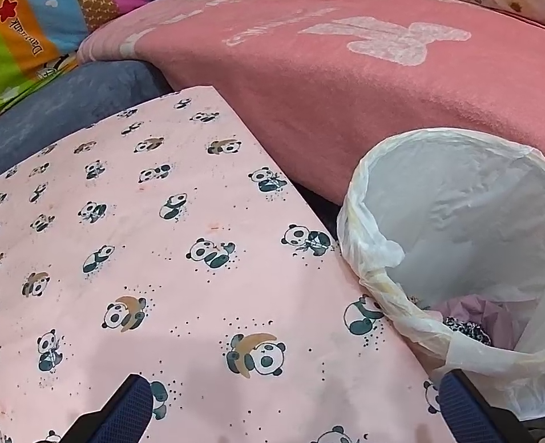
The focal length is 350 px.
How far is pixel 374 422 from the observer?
15.4cm

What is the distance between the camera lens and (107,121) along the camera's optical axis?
475 mm

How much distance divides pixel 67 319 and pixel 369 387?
0.720 ft

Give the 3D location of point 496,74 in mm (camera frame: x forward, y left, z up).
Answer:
(364, -284, 206)

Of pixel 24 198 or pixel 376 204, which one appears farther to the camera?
pixel 24 198

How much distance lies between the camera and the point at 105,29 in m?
0.875

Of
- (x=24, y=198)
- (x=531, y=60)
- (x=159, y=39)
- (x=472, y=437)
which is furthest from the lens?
(x=159, y=39)

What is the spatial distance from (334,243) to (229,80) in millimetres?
415

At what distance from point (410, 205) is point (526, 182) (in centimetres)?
13.2

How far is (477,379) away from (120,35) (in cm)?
103.6

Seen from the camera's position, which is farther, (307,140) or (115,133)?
(307,140)

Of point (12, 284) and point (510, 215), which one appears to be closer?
point (12, 284)

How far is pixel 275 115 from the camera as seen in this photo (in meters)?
0.528

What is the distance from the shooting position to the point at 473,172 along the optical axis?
1.065ft

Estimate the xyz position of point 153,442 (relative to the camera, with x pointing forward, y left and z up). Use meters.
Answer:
(0.160, 0.070, -0.120)

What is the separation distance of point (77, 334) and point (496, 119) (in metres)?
0.427

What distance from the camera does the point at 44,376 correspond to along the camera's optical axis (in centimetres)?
19.6

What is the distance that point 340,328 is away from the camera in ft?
0.645

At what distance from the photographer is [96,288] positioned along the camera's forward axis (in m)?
0.246

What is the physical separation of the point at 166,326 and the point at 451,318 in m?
0.283

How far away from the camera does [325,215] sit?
576mm

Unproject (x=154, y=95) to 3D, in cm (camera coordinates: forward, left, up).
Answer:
(76.8, 27.9, 30.7)

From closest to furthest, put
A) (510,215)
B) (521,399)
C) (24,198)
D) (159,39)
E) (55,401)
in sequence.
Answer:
(521,399) → (55,401) → (510,215) → (24,198) → (159,39)
